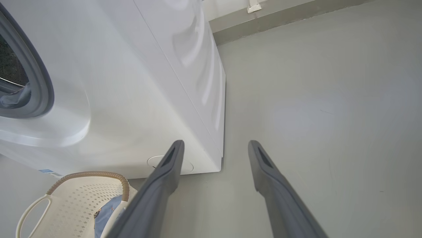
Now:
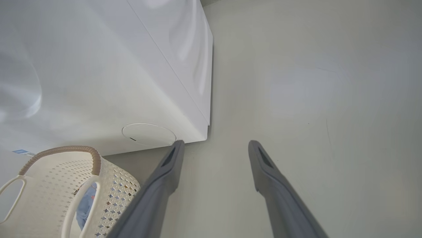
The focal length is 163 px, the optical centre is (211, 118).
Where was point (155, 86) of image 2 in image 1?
[186, 130]
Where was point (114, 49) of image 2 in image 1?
[162, 106]
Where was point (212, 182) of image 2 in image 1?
[225, 212]
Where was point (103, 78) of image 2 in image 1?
[146, 123]
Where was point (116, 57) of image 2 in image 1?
[161, 111]
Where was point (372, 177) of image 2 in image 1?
[369, 215]
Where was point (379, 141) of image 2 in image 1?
[375, 182]
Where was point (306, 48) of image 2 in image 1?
[309, 91]
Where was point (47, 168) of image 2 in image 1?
[71, 189]
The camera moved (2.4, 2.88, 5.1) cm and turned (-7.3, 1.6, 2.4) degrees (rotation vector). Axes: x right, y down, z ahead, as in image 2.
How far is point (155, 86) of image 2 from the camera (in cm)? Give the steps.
Same point in image 1: (186, 130)
Lens distortion: small
Corrected for the turn = (186, 130) rotated by (7.3, -1.6, -2.4) degrees = (181, 110)
Disparity in x = 181 − 155 = 26 px
Pixels from centre = 181 − 211 = -30 px
Depth = (focal length × move right − pixels from centre × move ahead) ÷ disparity = (163 × 2.4 − (-30) × 5.1) ÷ 26 = (391.2 − (-153)) ÷ 26 = 544.2 ÷ 26 = 20.9 cm
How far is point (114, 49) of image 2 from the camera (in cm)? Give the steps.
Same point in image 1: (162, 106)
Lens distortion: small
Corrected for the turn = (162, 106) rotated by (7.3, -1.6, -2.4) degrees = (155, 87)
Disparity in x = 155 − 114 = 41 px
Pixels from centre = 155 − 211 = -56 px
Depth = (focal length × move right − pixels from centre × move ahead) ÷ disparity = (163 × 2.4 − (-56) × 5.1) ÷ 41 = (391.2 − (-285.6)) ÷ 41 = 676.8 ÷ 41 = 16.5 cm
